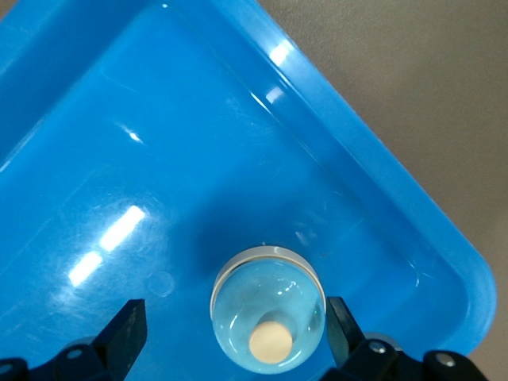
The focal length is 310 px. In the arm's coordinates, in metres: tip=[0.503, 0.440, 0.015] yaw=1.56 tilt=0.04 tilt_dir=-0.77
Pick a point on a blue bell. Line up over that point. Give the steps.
Blue bell: at (268, 308)
Going straight down, the gripper lands at: (235, 303)
Gap right in the picture ≈ 0.017 m
Gap up in the picture ≈ 0.007 m
Picture right, in the arm's axes = (cos(yaw), sin(yaw)) = (cos(1.56), sin(1.56)) = (0.011, 1.000)
Picture up, in the arm's axes = (-sin(yaw), cos(yaw)) = (-1.000, 0.011)
Move = gap right × picture right + gap up × picture up = 0.017 × (0.011, 1.000) + 0.007 × (-1.000, 0.011) = (-0.007, 0.017) m
Goal = tip + move = (0.503, 0.440) + (-0.007, 0.017) = (0.496, 0.457) m
Distance to move = √((-0.007)² + 0.017²) = 0.018 m
Lined up before the move (within 0.02 m)? 0.018 < 0.02, so yes
